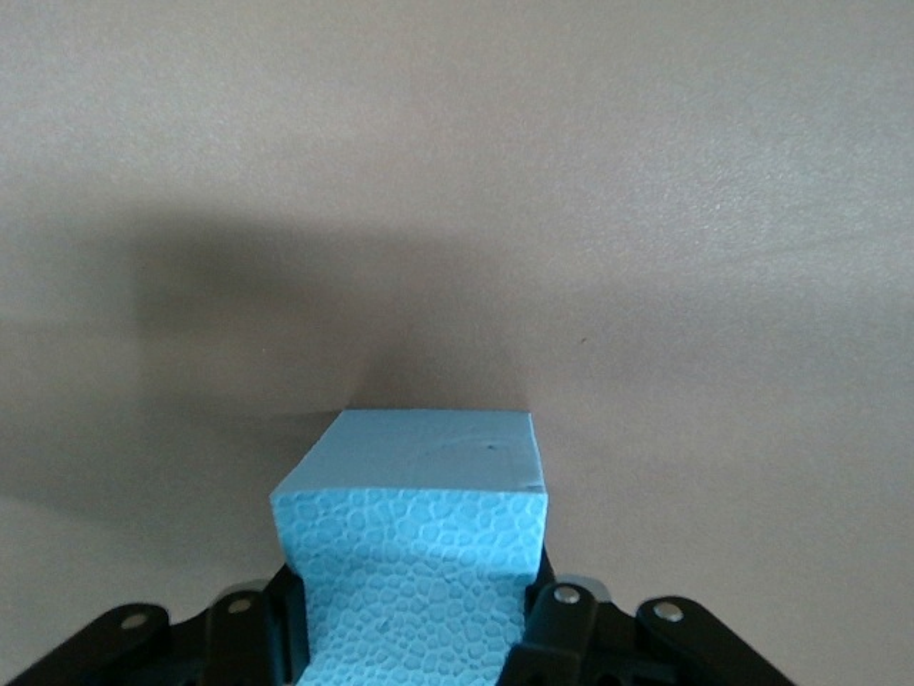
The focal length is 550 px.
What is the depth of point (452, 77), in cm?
15.5
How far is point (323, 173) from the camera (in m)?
0.162
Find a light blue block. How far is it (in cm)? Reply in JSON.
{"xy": [410, 515], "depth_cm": 11.5}
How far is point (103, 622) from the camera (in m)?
0.106
